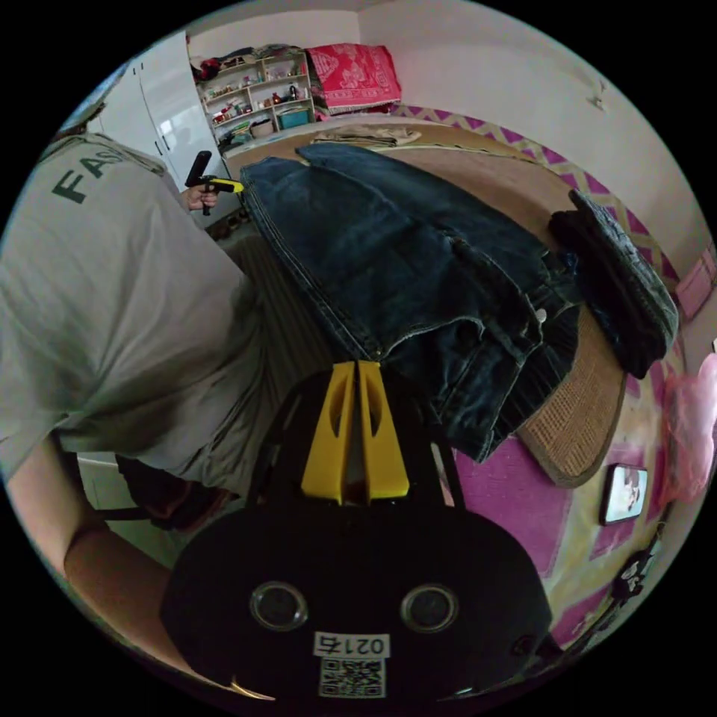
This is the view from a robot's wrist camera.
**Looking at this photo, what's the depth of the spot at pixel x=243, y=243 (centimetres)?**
It's about 40.2cm away.

